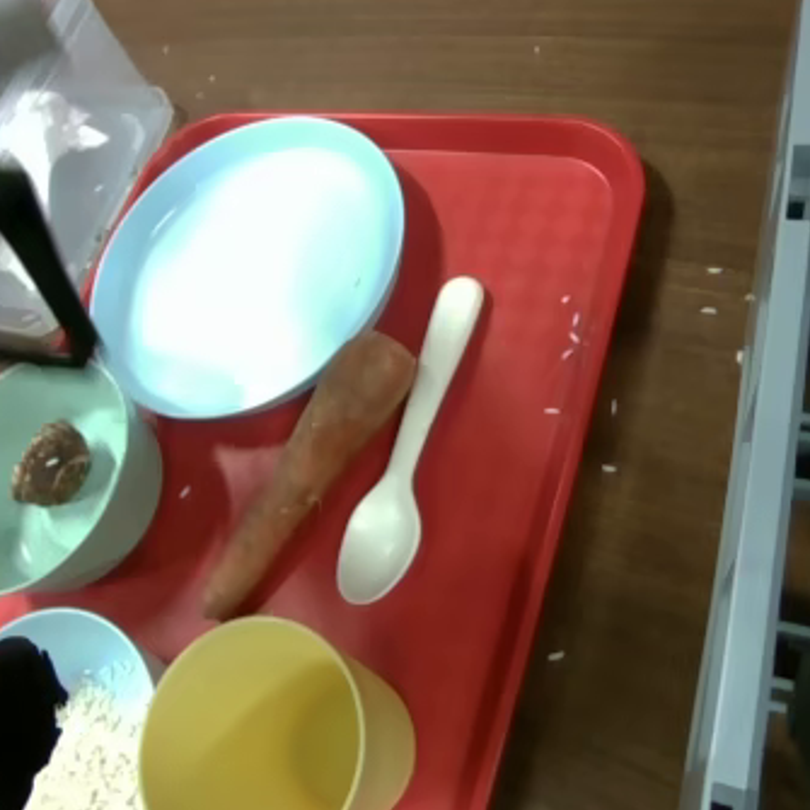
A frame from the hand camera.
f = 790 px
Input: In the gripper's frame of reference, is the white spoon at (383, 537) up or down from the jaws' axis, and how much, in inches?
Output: Down by 4.8 inches.
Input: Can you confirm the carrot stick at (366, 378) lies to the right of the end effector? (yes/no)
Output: No.
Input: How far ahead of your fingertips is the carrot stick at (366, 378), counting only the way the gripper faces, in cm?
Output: 23.9 centimetres.
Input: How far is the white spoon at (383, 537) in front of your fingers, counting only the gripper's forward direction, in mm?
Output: 203 millimetres.
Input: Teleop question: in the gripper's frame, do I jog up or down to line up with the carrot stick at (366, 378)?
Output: Down.
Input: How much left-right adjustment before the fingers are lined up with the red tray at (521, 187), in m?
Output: Right by 0.048 metres.
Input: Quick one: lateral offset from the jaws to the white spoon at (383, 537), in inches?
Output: Left by 0.7 inches.
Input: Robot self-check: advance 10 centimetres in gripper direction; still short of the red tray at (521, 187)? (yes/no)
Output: Yes.
